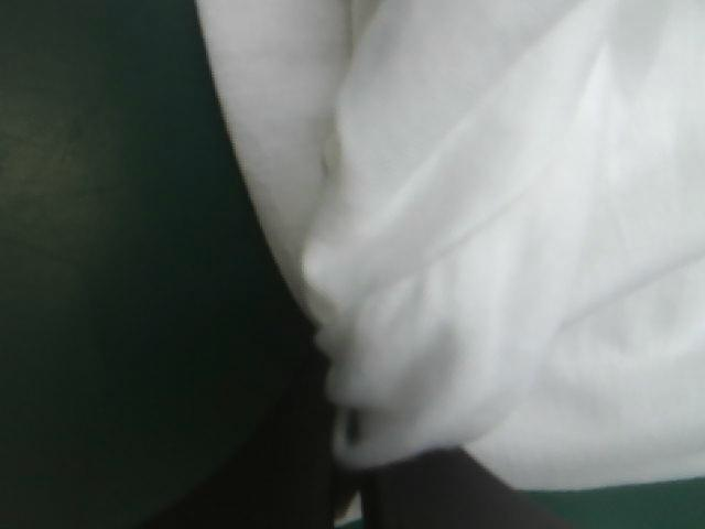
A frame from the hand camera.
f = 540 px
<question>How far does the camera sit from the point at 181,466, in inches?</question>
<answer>around 4.6 in</answer>
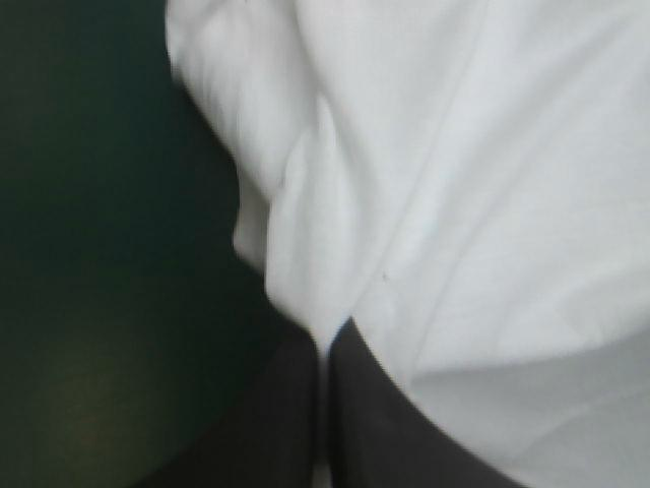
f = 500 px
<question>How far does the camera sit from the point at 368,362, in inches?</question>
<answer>around 3.7 in</answer>
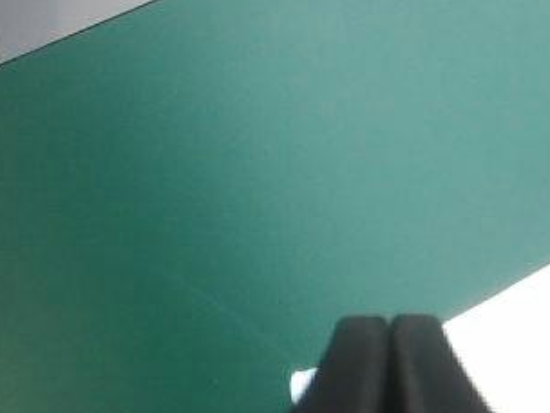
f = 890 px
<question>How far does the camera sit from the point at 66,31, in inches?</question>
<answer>around 74.0 in</answer>
